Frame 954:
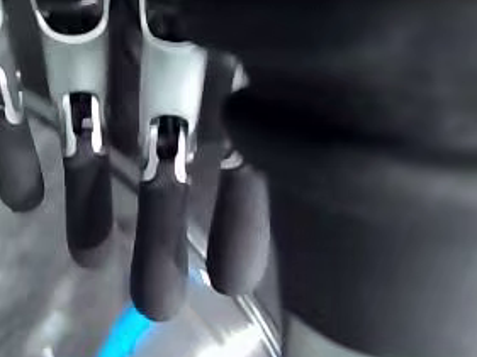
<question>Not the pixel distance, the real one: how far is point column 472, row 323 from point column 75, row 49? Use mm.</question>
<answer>104</answer>
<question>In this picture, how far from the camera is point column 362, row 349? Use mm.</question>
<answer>68</answer>
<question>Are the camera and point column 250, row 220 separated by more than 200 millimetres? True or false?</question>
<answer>False.</answer>
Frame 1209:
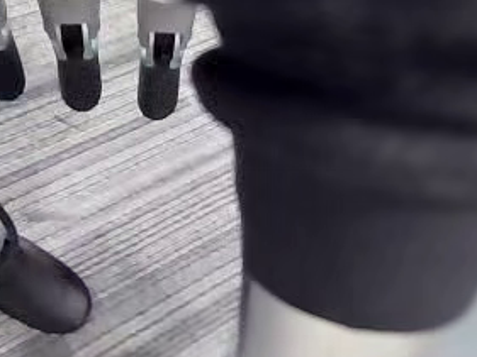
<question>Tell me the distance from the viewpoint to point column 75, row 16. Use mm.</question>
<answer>155</answer>
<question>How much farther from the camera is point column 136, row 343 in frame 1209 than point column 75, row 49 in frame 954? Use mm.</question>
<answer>367</answer>
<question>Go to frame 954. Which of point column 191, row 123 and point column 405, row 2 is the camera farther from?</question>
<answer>point column 191, row 123</answer>
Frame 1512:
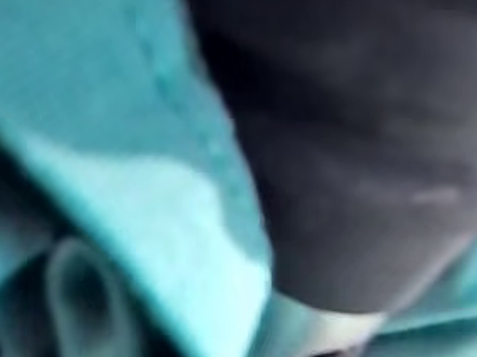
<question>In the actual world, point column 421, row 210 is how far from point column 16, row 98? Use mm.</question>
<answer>49</answer>
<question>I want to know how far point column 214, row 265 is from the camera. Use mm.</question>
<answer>54</answer>
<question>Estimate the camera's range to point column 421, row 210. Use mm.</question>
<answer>67</answer>
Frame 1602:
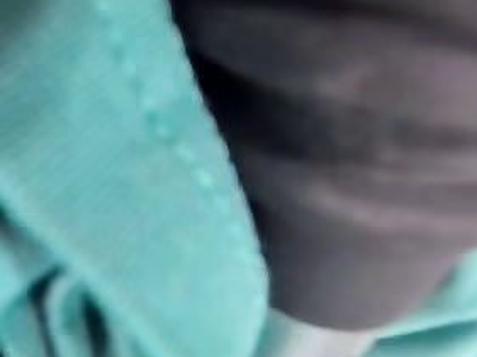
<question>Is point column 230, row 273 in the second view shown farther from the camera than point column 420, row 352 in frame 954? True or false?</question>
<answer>True.</answer>
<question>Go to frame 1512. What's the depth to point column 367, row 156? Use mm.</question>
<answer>63</answer>
